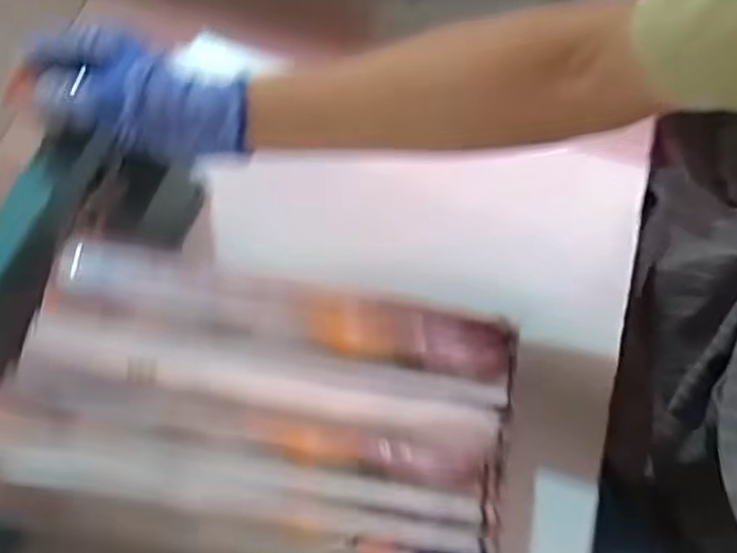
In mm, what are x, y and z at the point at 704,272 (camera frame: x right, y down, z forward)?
(247, -4, 502)

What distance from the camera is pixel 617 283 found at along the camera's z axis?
557 millimetres

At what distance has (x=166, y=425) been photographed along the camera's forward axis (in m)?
0.380

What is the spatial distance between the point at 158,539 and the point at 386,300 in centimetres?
18.1

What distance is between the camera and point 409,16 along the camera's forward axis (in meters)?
0.615

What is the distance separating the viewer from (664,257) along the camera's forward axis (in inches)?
20.00

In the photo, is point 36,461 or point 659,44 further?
point 36,461

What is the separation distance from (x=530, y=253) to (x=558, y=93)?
23.6 cm

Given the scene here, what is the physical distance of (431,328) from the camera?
0.416 m

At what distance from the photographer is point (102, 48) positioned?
15.17 inches

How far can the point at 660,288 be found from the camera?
1.675 feet

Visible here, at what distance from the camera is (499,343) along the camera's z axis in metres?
0.421

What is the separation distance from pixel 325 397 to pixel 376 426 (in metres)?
0.032

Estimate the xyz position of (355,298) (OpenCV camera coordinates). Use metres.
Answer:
(-0.008, 0.013, 0.417)

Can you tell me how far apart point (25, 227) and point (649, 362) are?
0.437 metres

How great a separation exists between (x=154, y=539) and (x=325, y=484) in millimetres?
97

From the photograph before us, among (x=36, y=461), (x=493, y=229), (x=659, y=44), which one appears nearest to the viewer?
(x=659, y=44)

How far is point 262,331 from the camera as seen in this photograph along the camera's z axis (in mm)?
399

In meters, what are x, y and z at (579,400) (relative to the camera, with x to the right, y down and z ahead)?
(0.140, 0.081, 0.461)

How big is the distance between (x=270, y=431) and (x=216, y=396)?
0.116ft

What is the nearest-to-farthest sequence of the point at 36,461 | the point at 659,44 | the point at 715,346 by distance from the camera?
the point at 659,44
the point at 36,461
the point at 715,346

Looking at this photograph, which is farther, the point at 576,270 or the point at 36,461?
the point at 576,270
